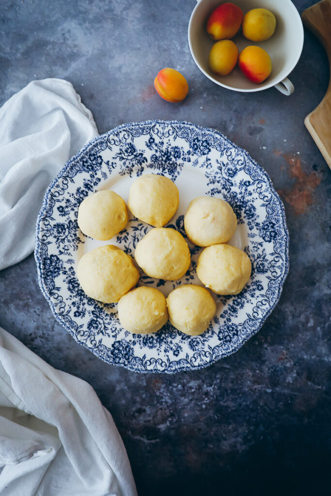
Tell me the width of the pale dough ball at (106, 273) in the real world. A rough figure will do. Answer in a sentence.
I'd say 0.06 m.
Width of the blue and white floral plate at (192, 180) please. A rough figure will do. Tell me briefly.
About 0.28 m.
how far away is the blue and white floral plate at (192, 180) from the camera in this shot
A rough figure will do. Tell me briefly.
Roughly 0.46 m from the viewpoint.
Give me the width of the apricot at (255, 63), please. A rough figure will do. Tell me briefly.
Best guess: 0.04 m.
